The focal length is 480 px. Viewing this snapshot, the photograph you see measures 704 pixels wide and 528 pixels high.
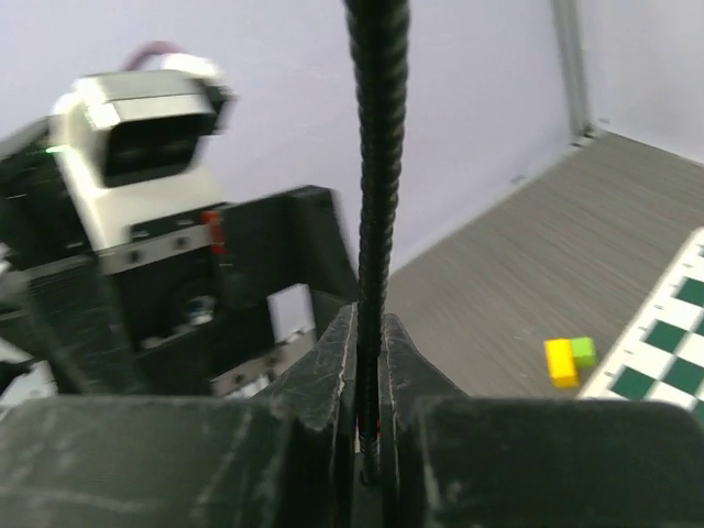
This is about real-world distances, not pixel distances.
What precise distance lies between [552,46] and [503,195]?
0.855 ft

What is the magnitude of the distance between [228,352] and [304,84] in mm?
531

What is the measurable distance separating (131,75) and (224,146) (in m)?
0.519

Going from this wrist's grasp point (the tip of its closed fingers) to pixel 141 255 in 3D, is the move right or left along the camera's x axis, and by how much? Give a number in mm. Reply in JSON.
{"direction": "left", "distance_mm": 91}

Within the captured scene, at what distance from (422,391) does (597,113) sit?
0.916m

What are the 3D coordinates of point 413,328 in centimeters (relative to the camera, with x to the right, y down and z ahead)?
(9.1, 9.5, 69.6)

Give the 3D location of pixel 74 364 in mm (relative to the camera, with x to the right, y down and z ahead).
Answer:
(-96, 35, 170)

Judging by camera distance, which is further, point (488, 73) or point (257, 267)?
point (488, 73)

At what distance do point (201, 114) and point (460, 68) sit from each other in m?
0.656

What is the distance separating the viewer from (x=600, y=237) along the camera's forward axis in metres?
0.659

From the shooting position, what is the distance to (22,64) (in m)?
0.552

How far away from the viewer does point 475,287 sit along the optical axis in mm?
697

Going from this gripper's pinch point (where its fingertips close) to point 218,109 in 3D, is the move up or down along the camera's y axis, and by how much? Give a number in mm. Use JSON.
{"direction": "up", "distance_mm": 82}

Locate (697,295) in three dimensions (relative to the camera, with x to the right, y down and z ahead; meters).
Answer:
(0.411, 0.037, 0.537)

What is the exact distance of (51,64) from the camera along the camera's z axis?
56.1 centimetres

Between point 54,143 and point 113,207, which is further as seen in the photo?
point 54,143

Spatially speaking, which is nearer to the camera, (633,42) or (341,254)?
(341,254)

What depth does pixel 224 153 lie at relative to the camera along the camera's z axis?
0.681 m

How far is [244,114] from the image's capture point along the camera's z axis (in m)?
0.664

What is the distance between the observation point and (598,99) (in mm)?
810

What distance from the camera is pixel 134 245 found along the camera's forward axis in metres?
0.197

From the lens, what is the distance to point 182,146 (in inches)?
7.64

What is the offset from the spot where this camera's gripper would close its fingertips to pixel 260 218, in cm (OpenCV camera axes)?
(-4.7, -3.8, 7.0)

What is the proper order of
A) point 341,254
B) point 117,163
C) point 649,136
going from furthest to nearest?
point 649,136 > point 341,254 > point 117,163

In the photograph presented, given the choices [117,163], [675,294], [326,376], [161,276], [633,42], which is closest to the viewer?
[326,376]

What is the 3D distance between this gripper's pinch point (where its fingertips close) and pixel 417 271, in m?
0.637

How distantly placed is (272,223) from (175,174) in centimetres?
4.6
